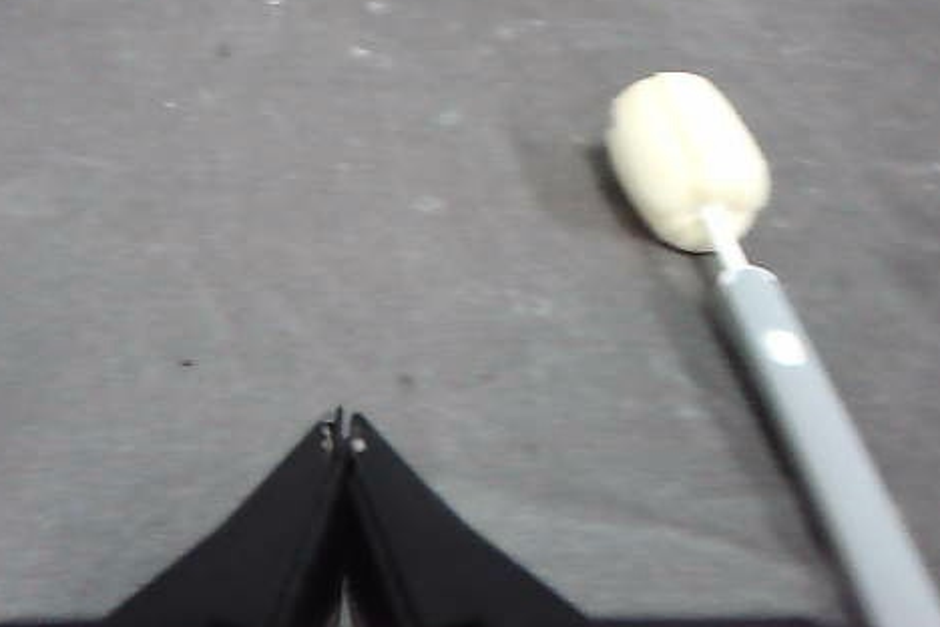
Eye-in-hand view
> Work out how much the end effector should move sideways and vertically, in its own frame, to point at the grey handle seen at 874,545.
The gripper should go 5.7in to the right and 3.4in down.
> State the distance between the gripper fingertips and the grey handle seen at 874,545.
I'd put it at 7.5in.
